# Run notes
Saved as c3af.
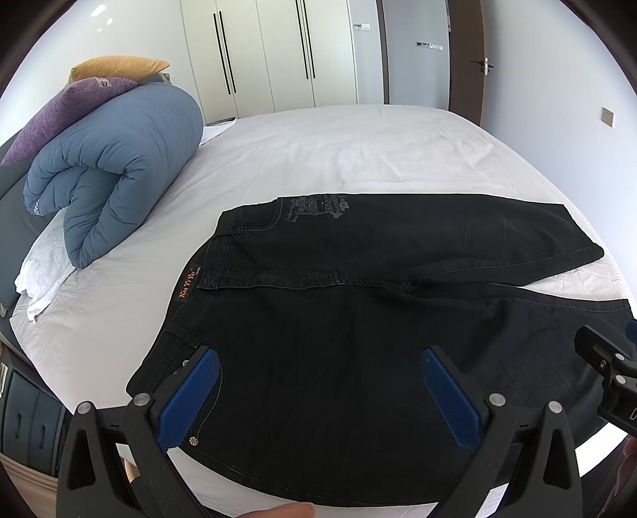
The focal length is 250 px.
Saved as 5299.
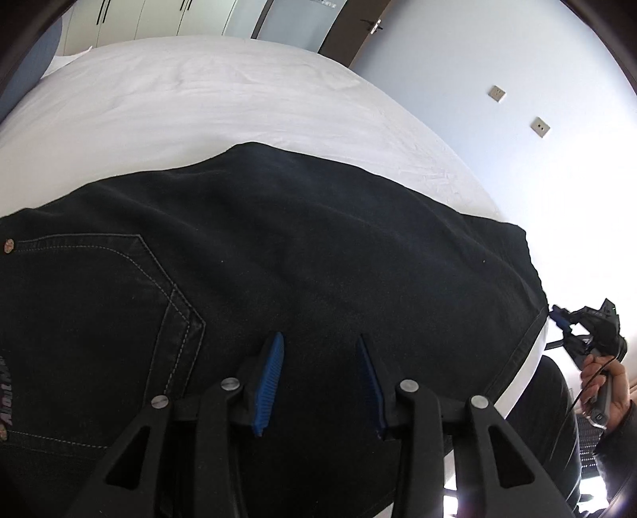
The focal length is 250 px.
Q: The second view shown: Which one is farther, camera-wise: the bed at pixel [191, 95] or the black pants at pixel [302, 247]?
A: The bed
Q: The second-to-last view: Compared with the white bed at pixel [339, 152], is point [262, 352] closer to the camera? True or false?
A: True
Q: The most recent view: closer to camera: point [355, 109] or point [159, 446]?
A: Point [159, 446]
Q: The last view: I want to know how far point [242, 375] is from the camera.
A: 0.082m
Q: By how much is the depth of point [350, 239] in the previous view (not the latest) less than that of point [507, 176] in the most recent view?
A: 0.705m
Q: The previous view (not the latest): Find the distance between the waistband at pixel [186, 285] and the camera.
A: 0.303m
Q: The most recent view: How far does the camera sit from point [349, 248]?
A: 0.182m
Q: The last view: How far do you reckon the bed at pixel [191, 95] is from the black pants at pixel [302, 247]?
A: 0.337m
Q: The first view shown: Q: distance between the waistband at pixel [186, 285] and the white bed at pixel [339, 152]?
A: 0.488m
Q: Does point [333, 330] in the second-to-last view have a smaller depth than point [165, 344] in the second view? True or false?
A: False
